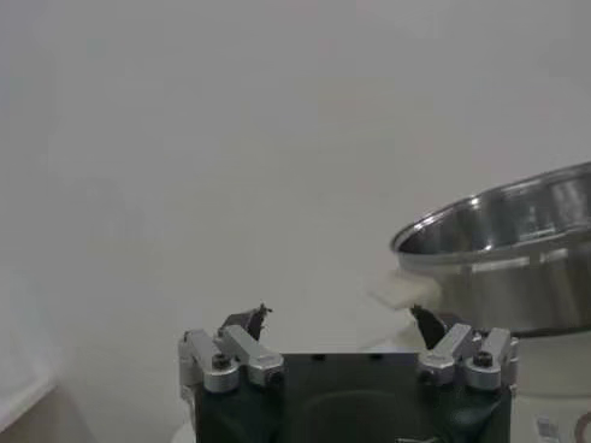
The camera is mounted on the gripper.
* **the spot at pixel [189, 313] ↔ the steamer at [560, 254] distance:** 53cm
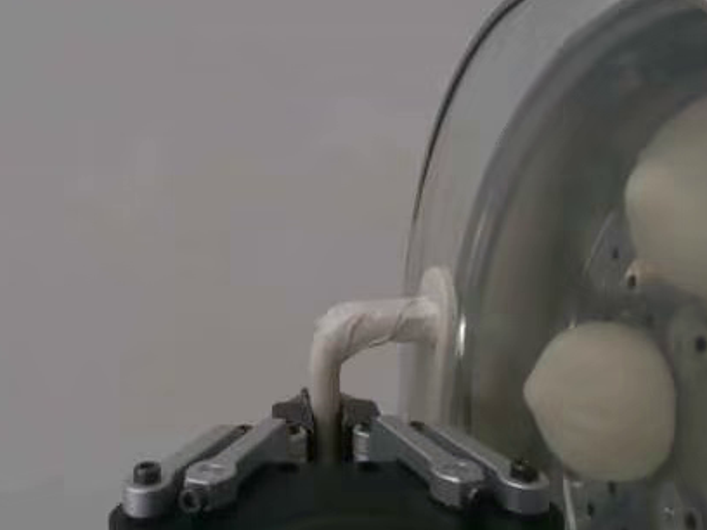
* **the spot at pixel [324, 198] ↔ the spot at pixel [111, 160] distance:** 17cm
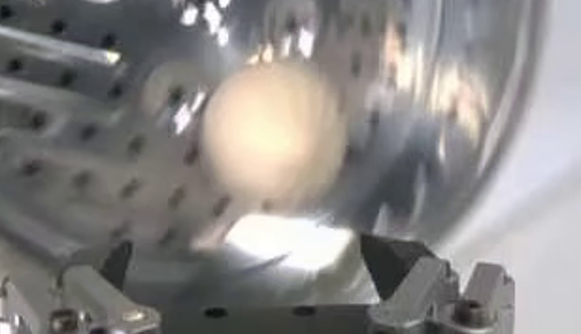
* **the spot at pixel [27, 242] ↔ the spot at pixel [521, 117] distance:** 24cm
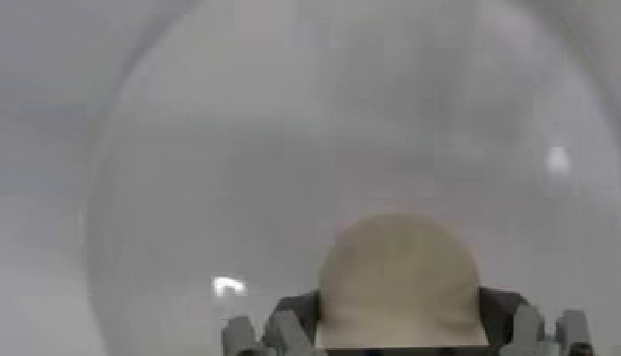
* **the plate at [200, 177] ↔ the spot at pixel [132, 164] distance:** 4cm
